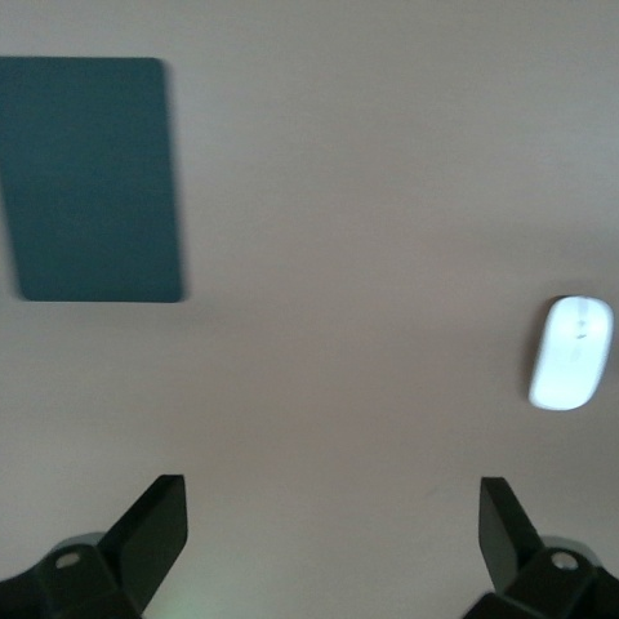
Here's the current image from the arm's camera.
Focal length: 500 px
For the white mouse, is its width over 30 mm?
yes
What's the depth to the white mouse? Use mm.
446
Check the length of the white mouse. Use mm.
111
